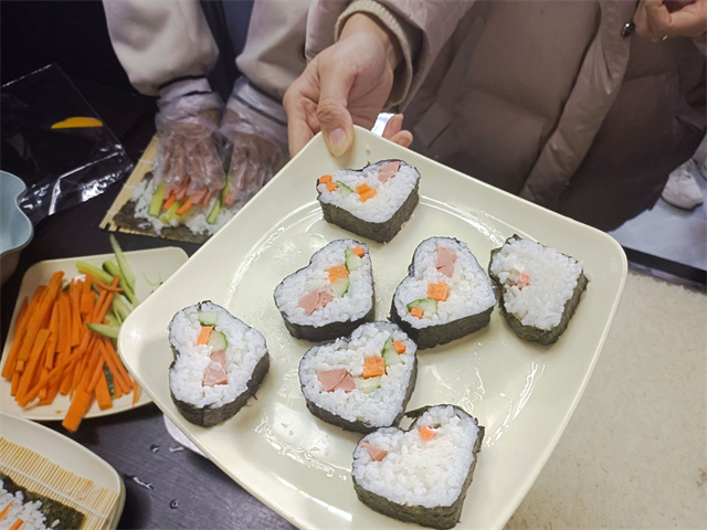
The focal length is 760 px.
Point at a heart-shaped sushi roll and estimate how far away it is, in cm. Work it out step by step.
Location: (420, 466)
Opposite edges: (361, 501), (483, 427)
Apparent size = √((483 - 361)² + (501 - 427)²) = 143 px
Physical size ≈ 8.5 cm
Distance = focal length · physical size / apparent size = 760 · 8.5 / 143 = 45.2 cm
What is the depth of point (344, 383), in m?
0.485
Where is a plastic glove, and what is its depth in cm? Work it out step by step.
Location: (252, 140)
Opposite edges: (244, 202), (255, 87)
Apparent size = √((255 - 244)² + (202 - 87)²) = 116 px
Physical size ≈ 11.7 cm
Distance = focal length · physical size / apparent size = 760 · 11.7 / 116 = 76.7 cm
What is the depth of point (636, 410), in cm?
55.6
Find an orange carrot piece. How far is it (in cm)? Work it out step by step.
Location: (40, 315)
Opposite edges: (19, 360), (60, 271)
Apparent size = √((60 - 19)² + (360 - 271)²) = 98 px
Physical size ≈ 8.5 cm
Distance = focal length · physical size / apparent size = 760 · 8.5 / 98 = 65.9 cm
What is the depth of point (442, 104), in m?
0.720
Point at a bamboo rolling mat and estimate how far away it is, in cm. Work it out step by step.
Location: (130, 189)
Opposite edges: (109, 230), (156, 137)
Apparent size = √((156 - 109)² + (230 - 137)²) = 104 px
Physical size ≈ 10.7 cm
Distance = focal length · physical size / apparent size = 760 · 10.7 / 104 = 78.2 cm
